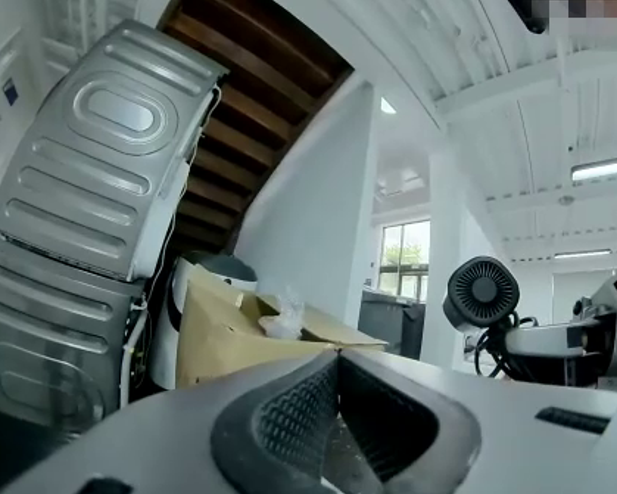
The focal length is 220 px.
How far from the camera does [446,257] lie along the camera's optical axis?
1454 millimetres

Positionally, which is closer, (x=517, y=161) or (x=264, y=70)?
(x=264, y=70)

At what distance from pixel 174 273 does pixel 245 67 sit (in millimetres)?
1421

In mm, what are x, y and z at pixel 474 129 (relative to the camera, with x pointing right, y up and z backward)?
(1542, 1122, -1608)

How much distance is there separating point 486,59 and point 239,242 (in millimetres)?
2754

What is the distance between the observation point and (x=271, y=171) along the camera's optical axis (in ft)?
6.11

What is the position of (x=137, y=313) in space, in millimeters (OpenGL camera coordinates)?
(-541, -208, -607)

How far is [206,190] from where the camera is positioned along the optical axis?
6.311ft

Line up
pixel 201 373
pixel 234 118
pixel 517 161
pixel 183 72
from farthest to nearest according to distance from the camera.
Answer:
pixel 517 161, pixel 234 118, pixel 183 72, pixel 201 373

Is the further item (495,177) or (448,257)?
(495,177)

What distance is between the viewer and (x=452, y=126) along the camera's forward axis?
64.30 inches

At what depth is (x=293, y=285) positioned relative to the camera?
4.366 ft

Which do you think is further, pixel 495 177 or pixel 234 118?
pixel 495 177

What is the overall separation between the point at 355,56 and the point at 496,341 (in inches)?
62.99

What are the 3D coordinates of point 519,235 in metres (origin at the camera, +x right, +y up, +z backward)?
(3.978, 0.217, -3.171)

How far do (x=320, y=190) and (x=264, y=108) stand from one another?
2.685 ft

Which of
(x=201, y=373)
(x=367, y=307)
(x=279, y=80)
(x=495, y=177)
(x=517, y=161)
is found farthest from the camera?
(x=495, y=177)

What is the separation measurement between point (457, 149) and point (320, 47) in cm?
142.8

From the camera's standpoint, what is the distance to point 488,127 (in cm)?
153.1

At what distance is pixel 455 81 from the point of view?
4.163 ft

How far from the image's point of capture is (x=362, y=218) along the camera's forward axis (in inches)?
42.91

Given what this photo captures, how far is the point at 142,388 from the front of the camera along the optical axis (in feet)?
3.15

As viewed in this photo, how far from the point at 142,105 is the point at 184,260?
92.7 cm
